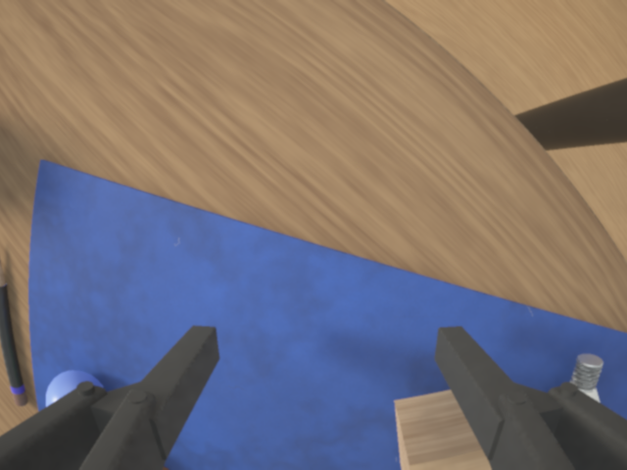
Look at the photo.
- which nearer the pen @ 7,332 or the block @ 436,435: the block
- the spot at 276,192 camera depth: 14 centimeters
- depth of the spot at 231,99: 14 centimeters
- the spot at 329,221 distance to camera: 14 centimeters
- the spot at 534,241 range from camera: 13 centimeters
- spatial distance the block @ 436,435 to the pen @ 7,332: 24 centimeters
